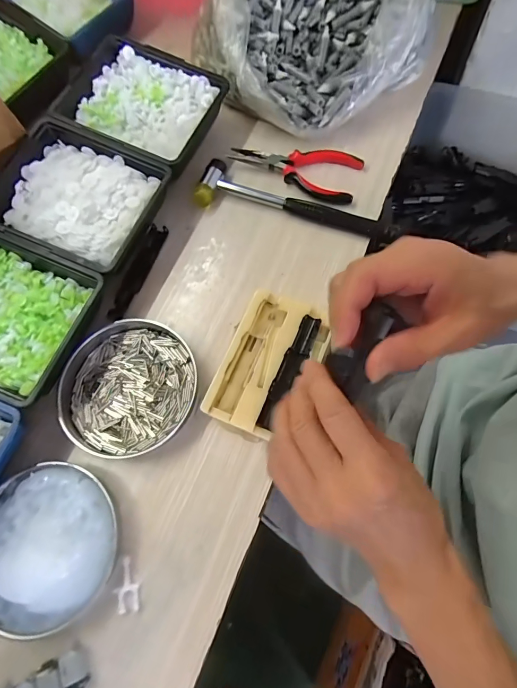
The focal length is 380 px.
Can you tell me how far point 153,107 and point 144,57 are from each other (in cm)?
7.0

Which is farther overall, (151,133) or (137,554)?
(151,133)

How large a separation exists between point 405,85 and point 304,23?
0.492ft

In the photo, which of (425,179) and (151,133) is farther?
(425,179)

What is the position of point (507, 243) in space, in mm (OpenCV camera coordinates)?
(414, -168, 627)

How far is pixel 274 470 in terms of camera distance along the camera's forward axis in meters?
0.25

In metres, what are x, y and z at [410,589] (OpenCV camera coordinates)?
(0.093, 0.150, 0.230)

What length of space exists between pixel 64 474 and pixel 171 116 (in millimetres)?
411

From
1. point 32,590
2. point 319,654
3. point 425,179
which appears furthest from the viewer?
point 319,654

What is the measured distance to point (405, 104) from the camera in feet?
1.63

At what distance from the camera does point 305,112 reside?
1.472ft

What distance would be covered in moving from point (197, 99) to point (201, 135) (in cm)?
4.8

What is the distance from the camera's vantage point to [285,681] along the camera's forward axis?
0.80 meters

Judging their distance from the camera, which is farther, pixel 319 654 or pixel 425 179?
pixel 319 654

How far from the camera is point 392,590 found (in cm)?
23.5

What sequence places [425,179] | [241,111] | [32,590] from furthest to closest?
[425,179]
[241,111]
[32,590]

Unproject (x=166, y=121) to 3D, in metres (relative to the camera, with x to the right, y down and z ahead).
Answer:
(-0.111, -0.268, 0.452)

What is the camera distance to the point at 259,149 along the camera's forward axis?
0.47m

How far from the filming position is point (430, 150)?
0.65 meters

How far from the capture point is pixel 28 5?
53.6 centimetres

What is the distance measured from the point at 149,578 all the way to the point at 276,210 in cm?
39.3

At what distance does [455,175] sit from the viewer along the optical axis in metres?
0.64

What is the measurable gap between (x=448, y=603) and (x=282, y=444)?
133 millimetres
